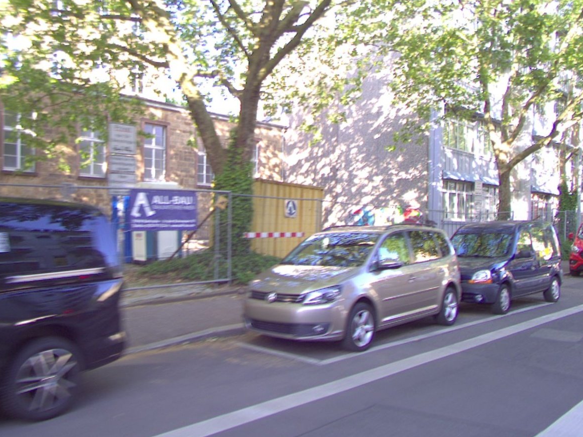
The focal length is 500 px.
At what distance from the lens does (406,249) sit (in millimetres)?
7777

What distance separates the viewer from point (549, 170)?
38.5 m

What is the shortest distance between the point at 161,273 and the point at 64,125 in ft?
33.8

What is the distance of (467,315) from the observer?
30.9 ft

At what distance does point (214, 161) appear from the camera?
1151 cm

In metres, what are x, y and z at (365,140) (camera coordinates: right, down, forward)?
(4.23, -4.32, 29.60)

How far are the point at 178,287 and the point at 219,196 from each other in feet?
6.55

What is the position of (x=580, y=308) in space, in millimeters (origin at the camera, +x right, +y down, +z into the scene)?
(5556, 1693, 10393)

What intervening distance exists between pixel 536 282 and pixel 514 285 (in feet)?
2.97

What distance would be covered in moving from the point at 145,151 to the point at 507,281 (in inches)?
818

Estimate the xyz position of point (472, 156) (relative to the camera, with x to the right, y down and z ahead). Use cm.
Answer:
(1007, -336, 2940)

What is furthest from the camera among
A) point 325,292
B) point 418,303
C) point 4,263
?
point 418,303

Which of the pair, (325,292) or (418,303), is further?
(418,303)

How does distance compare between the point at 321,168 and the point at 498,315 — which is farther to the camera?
the point at 321,168

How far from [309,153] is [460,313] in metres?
23.7

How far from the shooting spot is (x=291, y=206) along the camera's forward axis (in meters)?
15.9

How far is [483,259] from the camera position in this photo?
1006 cm

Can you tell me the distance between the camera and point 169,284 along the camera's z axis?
9.35 metres

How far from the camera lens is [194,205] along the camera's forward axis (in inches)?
384

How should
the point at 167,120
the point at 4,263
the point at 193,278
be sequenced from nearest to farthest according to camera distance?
the point at 4,263, the point at 193,278, the point at 167,120

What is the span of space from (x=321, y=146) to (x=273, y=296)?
25.9 meters

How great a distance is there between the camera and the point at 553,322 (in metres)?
8.76
